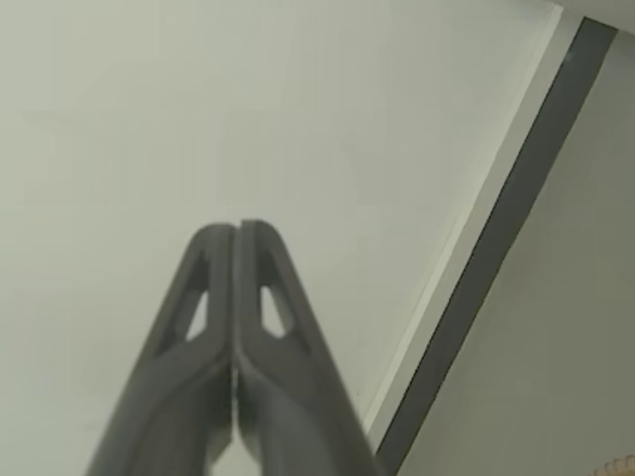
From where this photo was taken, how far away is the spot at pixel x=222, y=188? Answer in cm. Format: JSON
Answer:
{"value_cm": 63.4}
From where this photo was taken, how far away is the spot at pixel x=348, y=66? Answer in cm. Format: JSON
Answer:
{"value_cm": 60.9}
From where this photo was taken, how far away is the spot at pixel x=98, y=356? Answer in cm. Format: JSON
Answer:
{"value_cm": 68.5}
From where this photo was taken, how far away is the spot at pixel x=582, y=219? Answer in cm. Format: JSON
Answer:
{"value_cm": 65.8}
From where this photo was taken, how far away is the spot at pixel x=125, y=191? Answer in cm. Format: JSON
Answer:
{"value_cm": 61.3}
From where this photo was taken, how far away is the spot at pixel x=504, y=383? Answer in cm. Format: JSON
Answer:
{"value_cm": 72.0}
